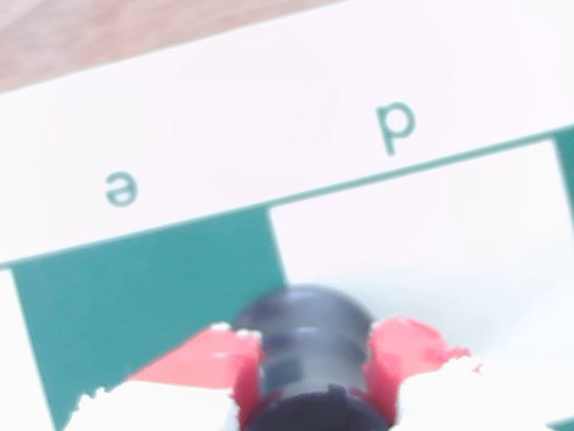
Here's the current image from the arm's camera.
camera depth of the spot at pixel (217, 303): 5.4 inches
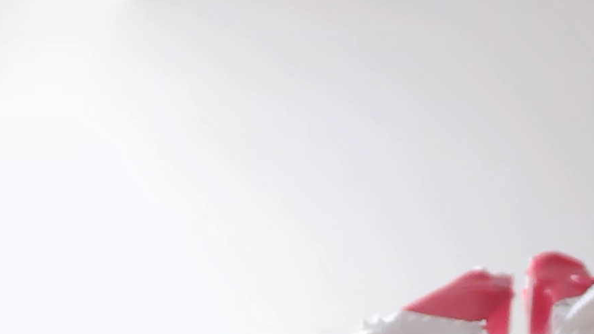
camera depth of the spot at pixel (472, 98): 20.4 inches
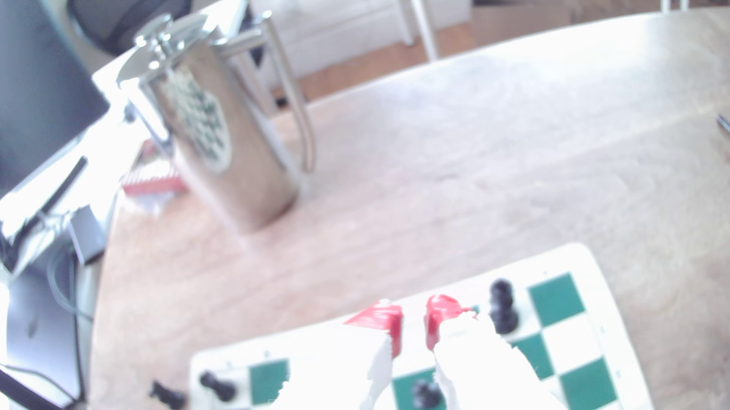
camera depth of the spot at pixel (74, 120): 19.3 inches
